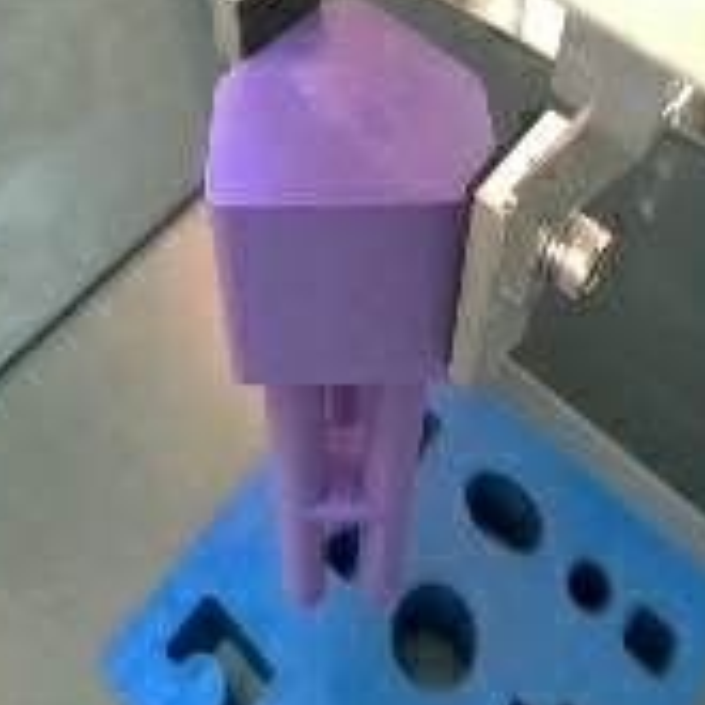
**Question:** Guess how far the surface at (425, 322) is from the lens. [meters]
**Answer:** 0.130

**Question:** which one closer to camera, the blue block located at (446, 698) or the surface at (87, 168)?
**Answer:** blue block located at (446, 698)

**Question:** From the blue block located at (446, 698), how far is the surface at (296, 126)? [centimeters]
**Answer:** 24.9

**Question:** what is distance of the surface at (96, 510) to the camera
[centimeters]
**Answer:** 41.9

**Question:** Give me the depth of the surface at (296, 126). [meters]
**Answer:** 0.122

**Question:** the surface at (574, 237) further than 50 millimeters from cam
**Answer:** Yes

